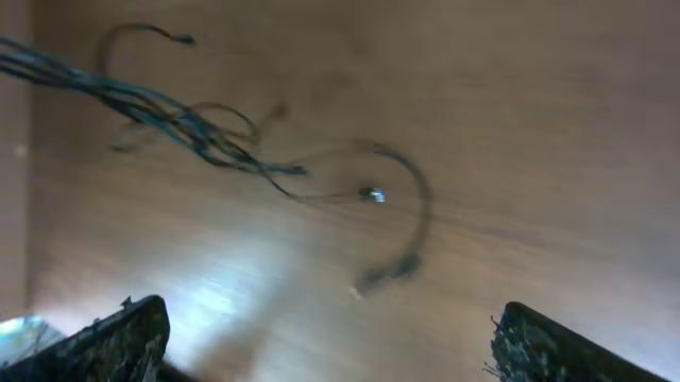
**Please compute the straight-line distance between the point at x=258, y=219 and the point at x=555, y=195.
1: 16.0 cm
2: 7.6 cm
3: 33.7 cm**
3

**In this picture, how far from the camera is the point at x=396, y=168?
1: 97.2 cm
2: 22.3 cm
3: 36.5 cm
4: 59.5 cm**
3

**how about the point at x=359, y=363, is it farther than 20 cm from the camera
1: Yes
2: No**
1

